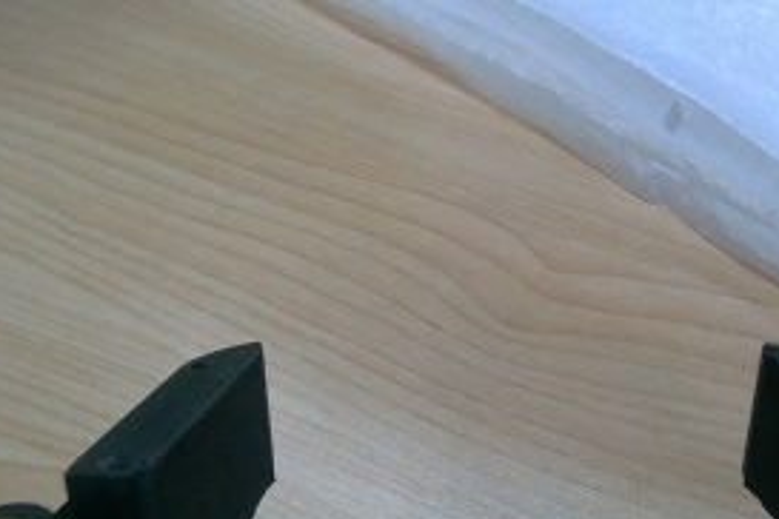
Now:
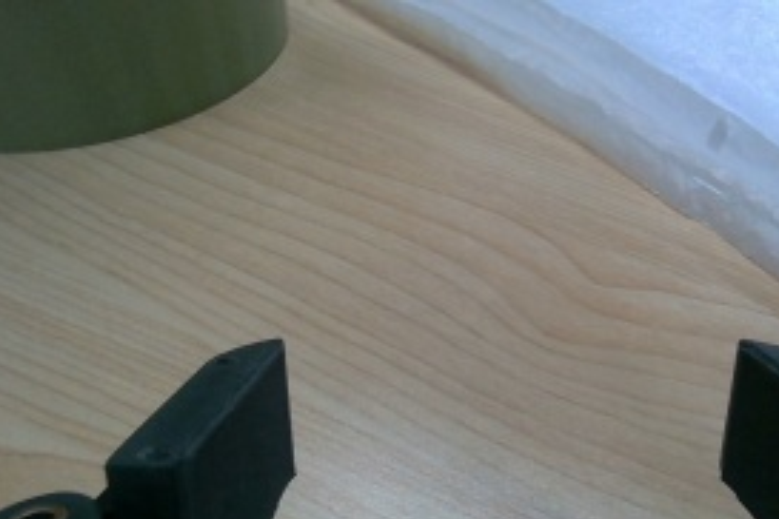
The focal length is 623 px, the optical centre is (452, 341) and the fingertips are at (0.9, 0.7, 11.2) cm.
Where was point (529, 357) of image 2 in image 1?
[487, 347]
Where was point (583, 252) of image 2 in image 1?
[541, 240]
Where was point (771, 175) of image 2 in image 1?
[727, 156]
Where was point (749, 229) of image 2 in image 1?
[705, 211]
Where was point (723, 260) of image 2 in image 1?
[680, 243]
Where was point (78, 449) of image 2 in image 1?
[40, 456]
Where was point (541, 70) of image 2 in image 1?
[499, 61]
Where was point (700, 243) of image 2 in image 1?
[657, 227]
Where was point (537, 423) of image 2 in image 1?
[494, 411]
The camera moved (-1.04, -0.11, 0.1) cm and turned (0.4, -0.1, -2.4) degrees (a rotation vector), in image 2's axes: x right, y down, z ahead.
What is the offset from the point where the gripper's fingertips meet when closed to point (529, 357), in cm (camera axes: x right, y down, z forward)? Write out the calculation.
Same point in image 1: (487, 347)
Lens distortion: small
Without the rotation = (487, 347) rotated by (-0.4, 0.1, 2.4) degrees = (488, 353)
Parallax in x = 488 − 529 = -41 px
Pixels from centre = 488 − 452 = 36 px
Depth = (focal length × move right − pixels from centre × move ahead) / parallax = (623 × (-1.04) − 36 × 0.1) / (-41) = (-647.92 − 3.6) / (-41) = -651.52 / (-41) = 15.9 cm
Right of the camera = (x − centre x) × depth / focal length = (529 − 452) × 15.9 / 623 = 2.0 cm
Down from the camera = (y − centre y) × depth / focal length = (357 − 341) × 15.9 / 623 = 0.4 cm
Offset = (right, down, depth) − fingertips = (2.0, 0.4, 15.9) − (0.9, 0.7, 11.2) = (1.1, -0.3, 4.7) cm
Is that point where the fingertips would close? no
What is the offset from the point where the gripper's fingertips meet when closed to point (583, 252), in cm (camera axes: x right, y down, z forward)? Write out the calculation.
Same point in image 1: (541, 240)
Lens distortion: small
Without the rotation = (541, 240) rotated by (-0.4, 0.1, 2.4) degrees = (546, 248)
Parallax in x = 546 − 583 = -37 px
Pixels from centre = 546 − 452 = 94 px
Depth = (focal length × move right − pixels from centre × move ahead) / parallax = (623 × (-1.04) − 94 × 0.1) / (-37) = (-647.92 − 9.4) / (-37) = -657.32 / (-37) = 17.8 cm
Right of the camera = (x − centre x) × depth / focal length = (583 − 452) × 17.8 / 623 = 3.7 cm
Down from the camera = (y − centre y) × depth / focal length = (252 − 341) × 17.8 / 623 = -2.5 cm
Offset = (right, down, depth) − fingertips = (3.7, -2.5, 17.8) − (0.9, 0.7, 11.2) = (2.8, -3.2, 6.6) cm
Is that point where the fingertips would close? no
